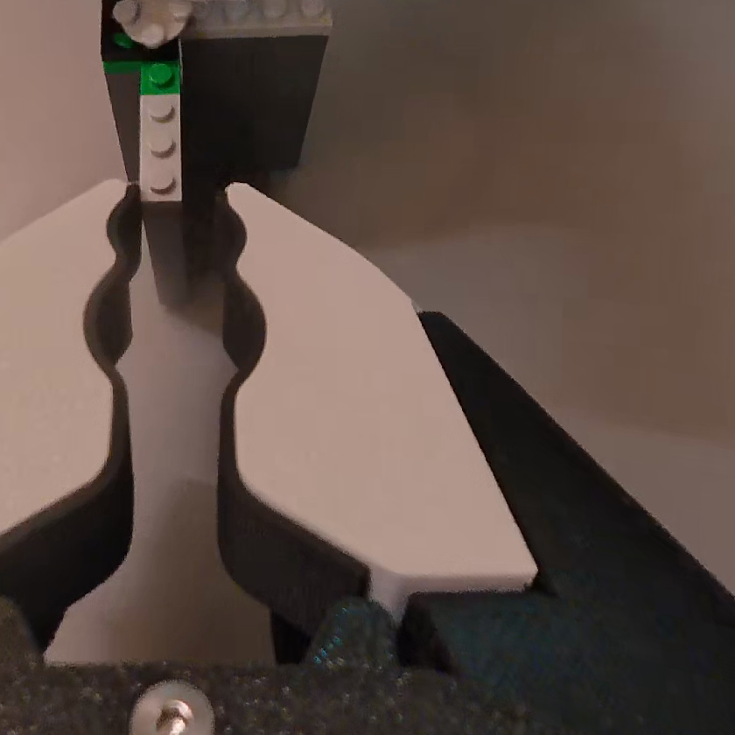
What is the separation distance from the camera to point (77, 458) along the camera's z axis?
0.230 feet

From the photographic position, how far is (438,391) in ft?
0.29

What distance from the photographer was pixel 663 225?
0.22m

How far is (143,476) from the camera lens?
17.4 centimetres

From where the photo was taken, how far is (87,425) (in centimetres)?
7.3
